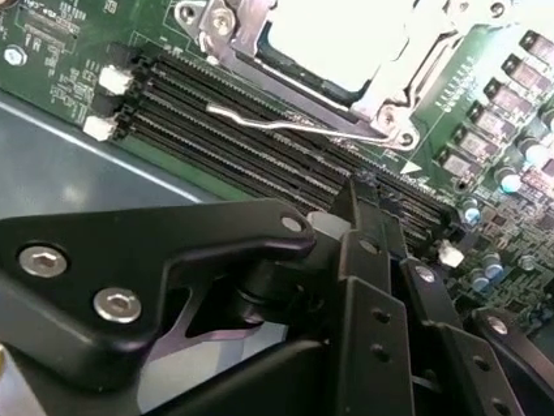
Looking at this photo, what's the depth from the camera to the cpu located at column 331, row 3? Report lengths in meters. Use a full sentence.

In camera coordinates, the cpu located at column 331, row 3 has a depth of 0.178 meters.

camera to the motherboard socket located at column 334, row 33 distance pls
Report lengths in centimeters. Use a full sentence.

From the lens, the motherboard socket located at column 334, row 33 is about 18.2 centimeters away.

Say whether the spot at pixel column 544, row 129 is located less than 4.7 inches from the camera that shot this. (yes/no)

No.

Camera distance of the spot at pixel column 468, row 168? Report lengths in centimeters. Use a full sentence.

From the lens, the spot at pixel column 468, row 168 is about 20.7 centimeters away.

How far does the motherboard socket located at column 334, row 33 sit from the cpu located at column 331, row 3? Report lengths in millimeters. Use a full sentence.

The distance of the cpu located at column 331, row 3 from the motherboard socket located at column 334, row 33 is about 10 millimeters.

